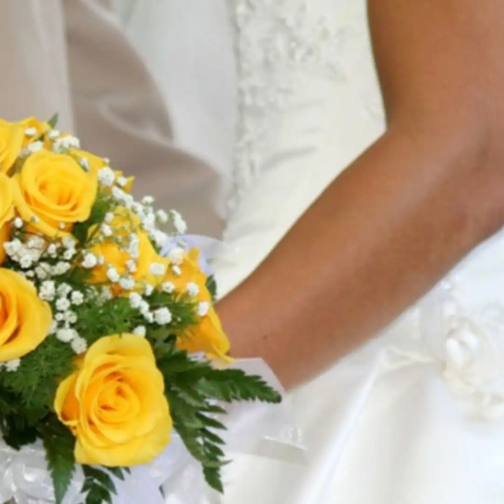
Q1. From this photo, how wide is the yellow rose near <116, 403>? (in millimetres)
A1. About 59 millimetres

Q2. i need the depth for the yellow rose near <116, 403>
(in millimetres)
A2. About 739 millimetres

